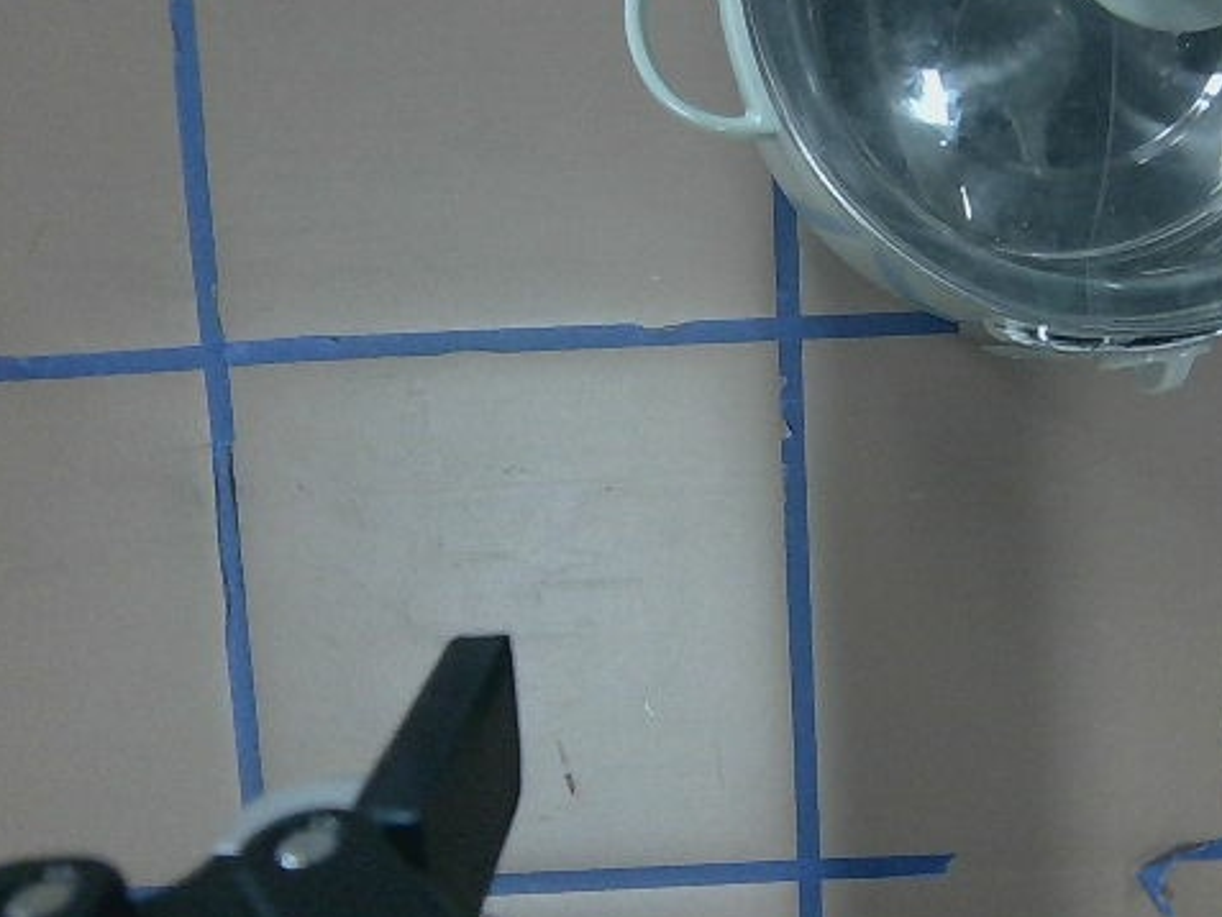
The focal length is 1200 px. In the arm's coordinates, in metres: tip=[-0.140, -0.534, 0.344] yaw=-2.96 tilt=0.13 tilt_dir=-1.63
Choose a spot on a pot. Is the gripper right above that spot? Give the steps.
Pot: pixel (1110, 52)
Spot straight below the gripper: (808, 405)
Error right in the picture ≈ 0.110 m
Error up in the picture ≈ 0.133 m
Picture right, in the arm's axes = (cos(yaw), sin(yaw)) = (cos(-2.96), sin(-2.96)) = (-0.984, -0.181)
Picture up, in the arm's axes = (-sin(yaw), cos(yaw)) = (0.181, -0.984)
Move = error right · picture right + error up · picture up = 0.110 · (-0.984, -0.181) + 0.133 · (0.181, -0.984) = (-0.084, -0.151) m
New position = tip + move = (-0.140, -0.534) + (-0.084, -0.151) = (-0.224, -0.685) m
Length of the move = √((-0.084)² + (-0.151)²) = 0.173 m
Lined up (within 0.02 m)? 0.173 ≥ 0.02, so no
